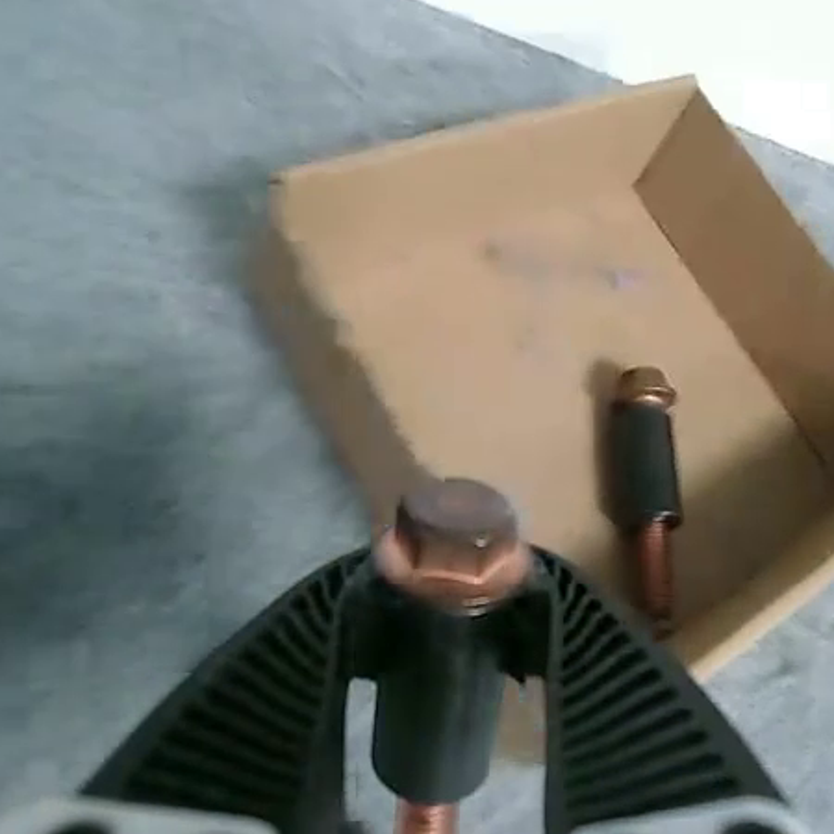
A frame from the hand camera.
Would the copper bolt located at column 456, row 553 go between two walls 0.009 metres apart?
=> No.
